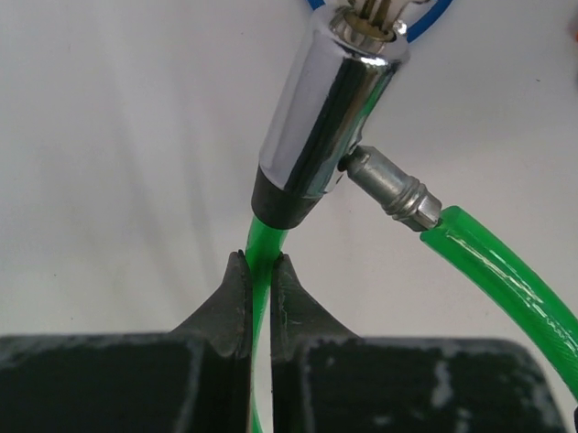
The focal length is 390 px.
Judging by the image, how wide do you think the silver cylinder at 346,62 is? A rough figure will do.

Somewhere near 2 cm.

How far does the camera sit from the silver cylinder at 346,62? A rough figure will do.

It's about 8 cm away.

How long is the silver cylinder at 346,62, measured along its longest visible side? A rough figure will do.

I'd put the silver cylinder at 346,62 at 4 cm.

